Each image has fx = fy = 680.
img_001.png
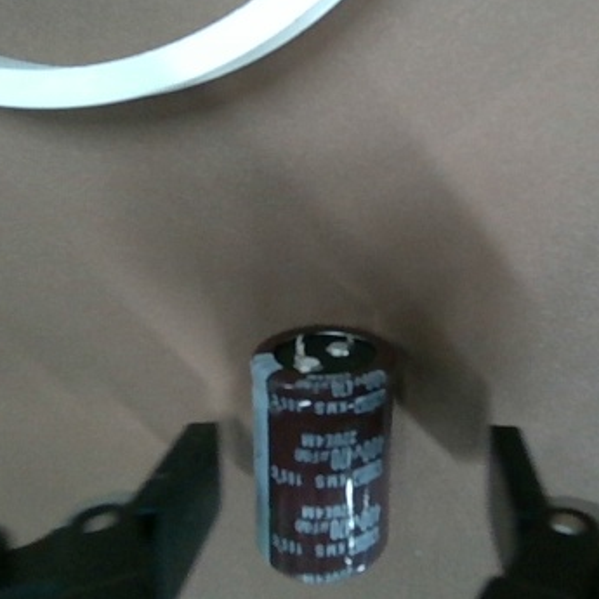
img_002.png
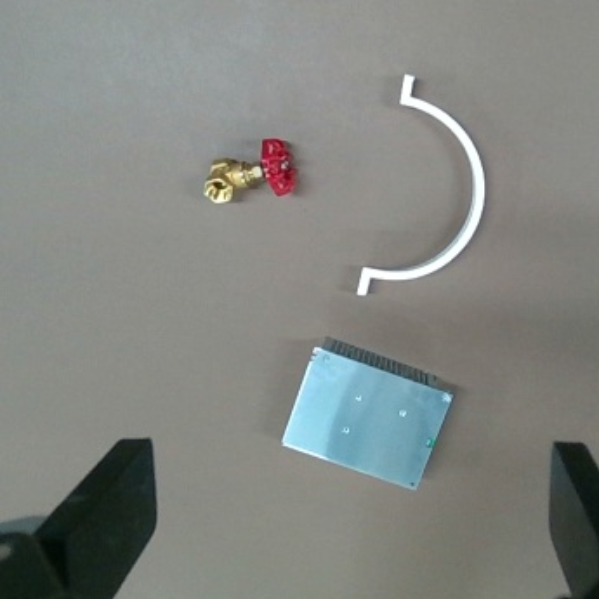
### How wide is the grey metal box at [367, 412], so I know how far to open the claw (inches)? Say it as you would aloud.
five inches

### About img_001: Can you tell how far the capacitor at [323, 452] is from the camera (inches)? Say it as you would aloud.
five inches

